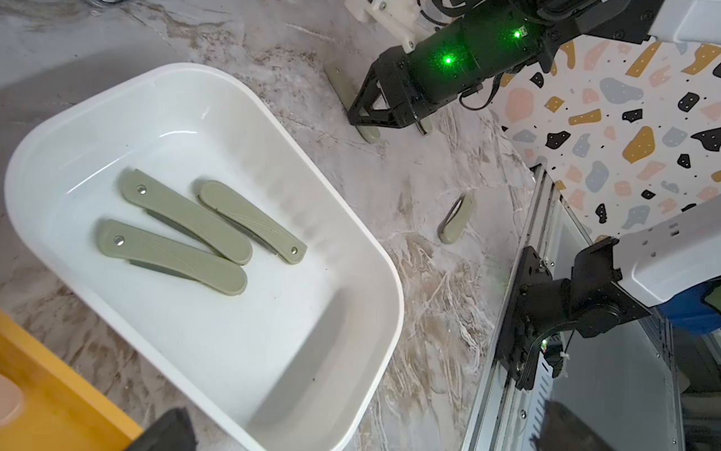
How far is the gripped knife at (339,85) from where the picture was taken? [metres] 0.430
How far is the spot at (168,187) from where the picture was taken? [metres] 0.279
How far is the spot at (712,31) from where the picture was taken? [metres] 0.238
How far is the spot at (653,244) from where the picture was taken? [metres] 0.388
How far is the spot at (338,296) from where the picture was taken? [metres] 0.339
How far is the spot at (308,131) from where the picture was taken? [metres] 0.381
